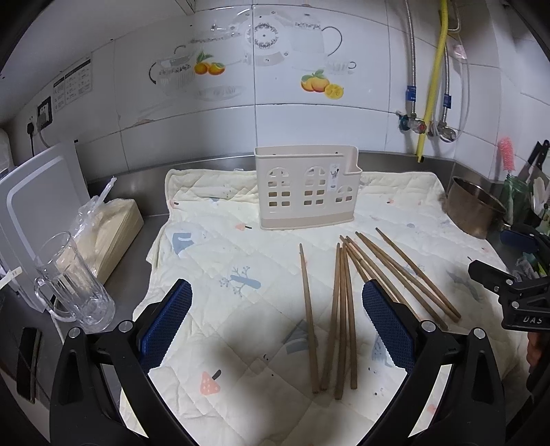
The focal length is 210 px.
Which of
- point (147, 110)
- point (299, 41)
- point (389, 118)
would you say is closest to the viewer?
point (299, 41)

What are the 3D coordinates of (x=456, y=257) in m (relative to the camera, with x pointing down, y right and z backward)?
(0.069, 0.349, -0.297)

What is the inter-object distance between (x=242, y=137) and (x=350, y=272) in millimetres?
347

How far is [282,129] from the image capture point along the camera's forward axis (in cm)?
43.6

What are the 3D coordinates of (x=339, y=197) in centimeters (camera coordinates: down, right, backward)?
(-4.6, 11.5, -37.8)

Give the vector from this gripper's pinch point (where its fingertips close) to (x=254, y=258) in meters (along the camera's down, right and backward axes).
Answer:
(0.023, -0.035, -0.200)

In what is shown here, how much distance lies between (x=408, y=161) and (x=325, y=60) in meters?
0.342

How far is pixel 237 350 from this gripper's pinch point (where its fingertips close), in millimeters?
137

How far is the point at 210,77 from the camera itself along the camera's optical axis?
349 mm

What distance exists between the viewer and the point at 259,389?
162 mm

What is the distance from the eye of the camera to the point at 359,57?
1.146ft

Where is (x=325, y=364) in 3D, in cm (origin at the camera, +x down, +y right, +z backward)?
(15.3, 5.1, -18.4)

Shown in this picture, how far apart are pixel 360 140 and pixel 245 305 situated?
44.7cm

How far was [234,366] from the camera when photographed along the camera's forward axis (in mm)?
184

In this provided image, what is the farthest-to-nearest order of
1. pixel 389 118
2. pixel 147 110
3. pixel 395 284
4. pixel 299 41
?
pixel 389 118 → pixel 147 110 → pixel 299 41 → pixel 395 284

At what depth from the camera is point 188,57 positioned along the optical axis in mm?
314

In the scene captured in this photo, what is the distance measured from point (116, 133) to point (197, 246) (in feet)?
1.171

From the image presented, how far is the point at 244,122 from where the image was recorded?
0.417 metres

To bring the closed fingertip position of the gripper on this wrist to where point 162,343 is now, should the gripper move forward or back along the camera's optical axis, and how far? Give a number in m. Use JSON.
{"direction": "back", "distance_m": 0.062}

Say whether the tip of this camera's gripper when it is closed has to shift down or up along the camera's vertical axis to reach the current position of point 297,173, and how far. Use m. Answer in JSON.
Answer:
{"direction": "up", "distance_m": 0.113}

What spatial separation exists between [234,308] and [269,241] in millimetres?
146

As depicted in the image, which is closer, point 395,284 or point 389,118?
point 395,284

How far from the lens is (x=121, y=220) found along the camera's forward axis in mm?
349

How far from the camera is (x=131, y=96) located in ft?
1.081

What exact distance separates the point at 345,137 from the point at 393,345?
0.481m

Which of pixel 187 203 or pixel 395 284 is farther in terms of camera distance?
pixel 187 203
